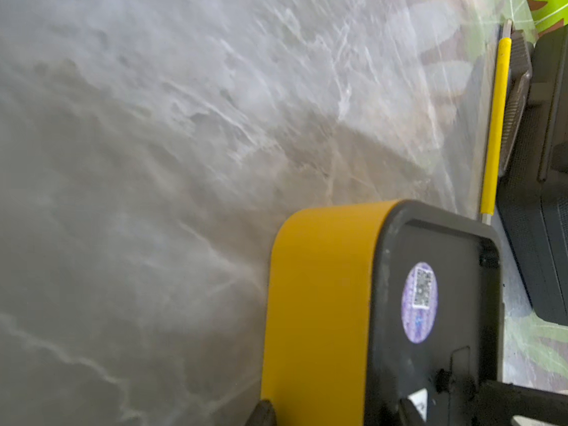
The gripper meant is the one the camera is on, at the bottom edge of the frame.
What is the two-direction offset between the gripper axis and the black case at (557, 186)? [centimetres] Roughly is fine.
16 cm to the right, 1 cm up
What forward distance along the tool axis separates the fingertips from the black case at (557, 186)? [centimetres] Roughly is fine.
17 cm
